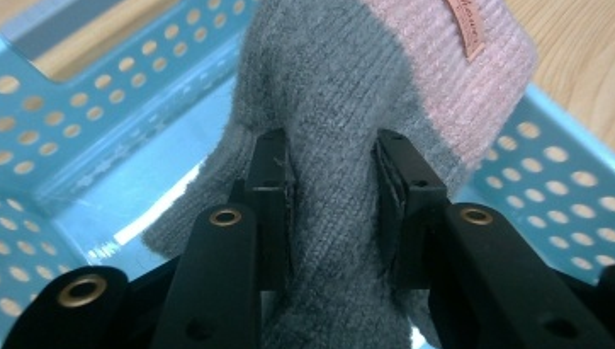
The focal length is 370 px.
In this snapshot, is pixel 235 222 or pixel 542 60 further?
pixel 542 60

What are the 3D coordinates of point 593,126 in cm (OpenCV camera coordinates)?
(18.8, -3.1, 24.0)

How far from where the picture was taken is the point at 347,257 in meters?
0.095

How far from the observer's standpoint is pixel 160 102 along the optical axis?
0.744ft

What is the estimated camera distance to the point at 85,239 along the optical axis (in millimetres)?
205

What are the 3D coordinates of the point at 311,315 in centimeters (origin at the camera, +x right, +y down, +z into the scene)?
(0.1, 3.7, 9.6)

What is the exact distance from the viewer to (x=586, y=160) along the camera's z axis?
149 mm

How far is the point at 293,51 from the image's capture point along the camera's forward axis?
0.101 m

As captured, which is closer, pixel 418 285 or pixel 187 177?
pixel 418 285

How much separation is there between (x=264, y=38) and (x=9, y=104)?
13.1 cm

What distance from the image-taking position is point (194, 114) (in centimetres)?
22.8

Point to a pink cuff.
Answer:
(440, 62)

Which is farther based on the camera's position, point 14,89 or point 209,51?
point 209,51

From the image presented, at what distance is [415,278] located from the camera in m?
0.087

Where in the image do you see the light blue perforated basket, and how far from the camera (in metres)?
(4, 133), 0.169 metres

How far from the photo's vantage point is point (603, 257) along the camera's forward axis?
180 mm

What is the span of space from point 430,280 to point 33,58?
0.577 feet

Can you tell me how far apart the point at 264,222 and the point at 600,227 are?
0.551 feet

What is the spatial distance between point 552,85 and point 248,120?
22.7cm
